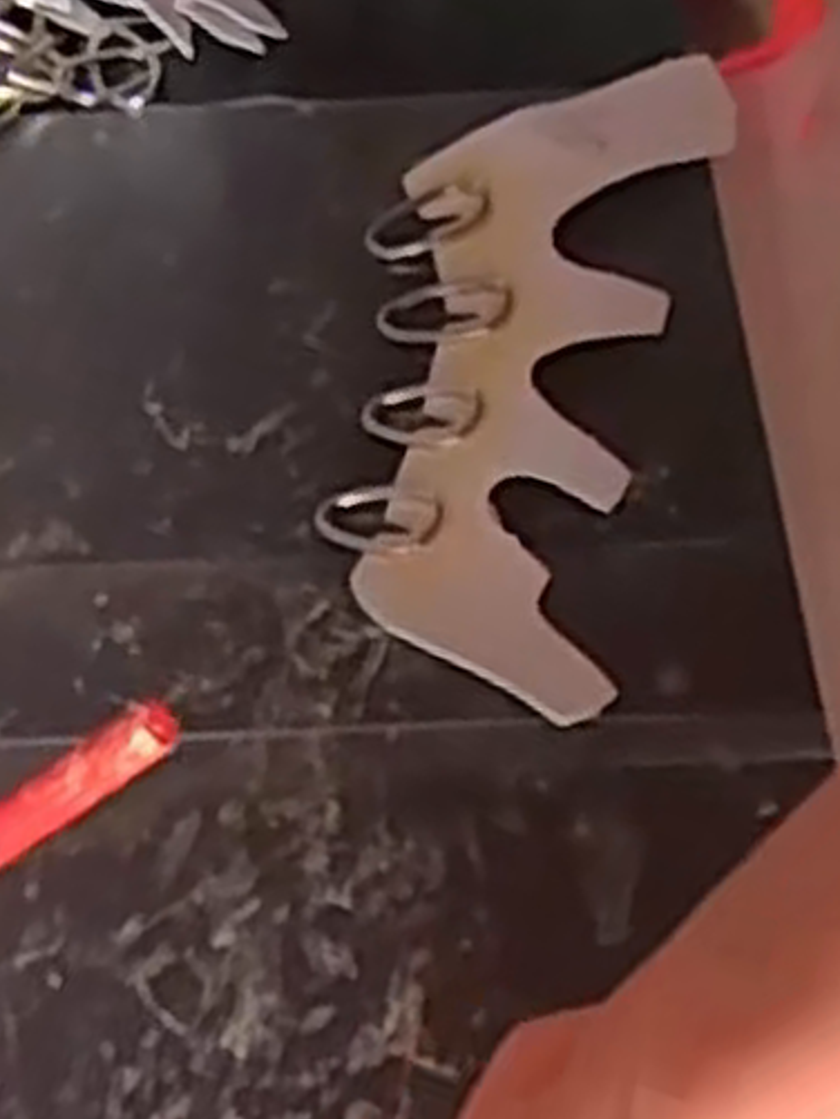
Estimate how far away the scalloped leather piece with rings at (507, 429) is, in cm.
42.4
